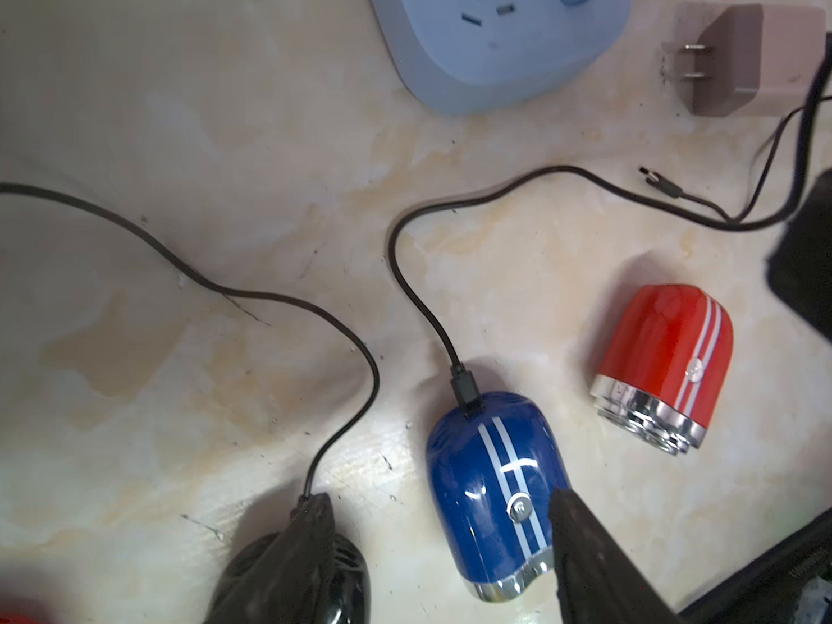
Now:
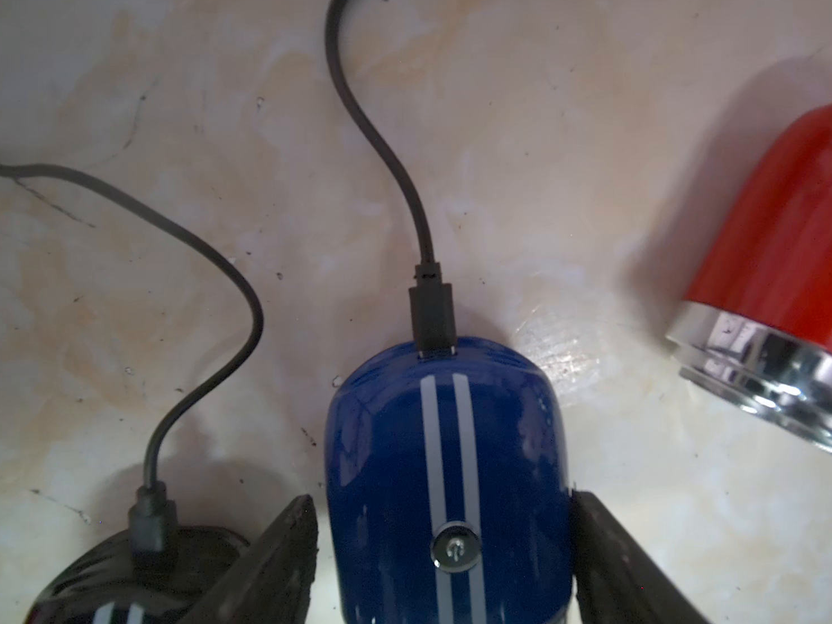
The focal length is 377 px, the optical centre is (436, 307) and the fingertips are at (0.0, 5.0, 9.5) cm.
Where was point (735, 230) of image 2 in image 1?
[619, 339]
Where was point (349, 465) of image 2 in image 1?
[446, 472]
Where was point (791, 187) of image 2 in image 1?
[641, 321]
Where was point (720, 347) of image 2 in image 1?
[617, 399]
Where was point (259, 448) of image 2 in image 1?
[354, 473]
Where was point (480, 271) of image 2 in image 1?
[495, 356]
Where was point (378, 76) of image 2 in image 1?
[447, 249]
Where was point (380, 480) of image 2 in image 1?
[471, 477]
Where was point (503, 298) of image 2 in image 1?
[507, 371]
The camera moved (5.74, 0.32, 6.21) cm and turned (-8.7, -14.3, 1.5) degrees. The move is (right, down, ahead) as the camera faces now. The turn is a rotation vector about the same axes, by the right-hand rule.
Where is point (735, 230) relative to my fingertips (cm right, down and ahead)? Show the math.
In image 1: (619, 339)
Lens distortion: small, but non-square pixels can throw off triangulation
Depth by eye ~ 8.8 cm
Right of the camera = (x - centre x) * depth / focal length = (735 - 436) * 8.8 / 377 = 7.0 cm
Down from the camera = (y - centre y) * depth / focal length = (230 - 307) * 8.8 / 377 = -1.8 cm
From the fingertips = (right, down, depth) - fingertips = (7.0, -1.8, 8.8) - (0.0, 5.0, 9.5) = (7.0, -6.8, -0.7) cm
Between the fingers? no
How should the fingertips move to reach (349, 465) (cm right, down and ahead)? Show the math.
In image 1: (446, 472)
Lens distortion: small
Without the rotation = (446, 472) rotated by (8.7, 14.3, -1.5) degrees = (543, 411)
Disparity in x = 543 - 349 = 194 px
Pixels from centre = 543 - 436 = 107 px
Depth = (focal length * move right - pixels from centre * move ahead) / disparity = (377 * 5.74 - 107 * 6.21) / 194 = (2163.98 - 664.47) / 194 = 1499.51 / 194 = 7.7 cm
Right of the camera ~ -1.8 cm
Down from the camera ~ 3.0 cm
From the fingertips = (right, down, depth) - fingertips = (-1.8, 3.0, 7.7) - (0.0, 5.0, 9.5) = (-1.8, -2.0, -1.8) cm
Between the fingers? no
